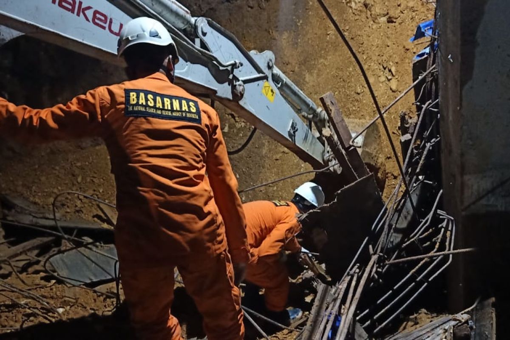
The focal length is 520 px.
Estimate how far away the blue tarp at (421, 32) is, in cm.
609.0
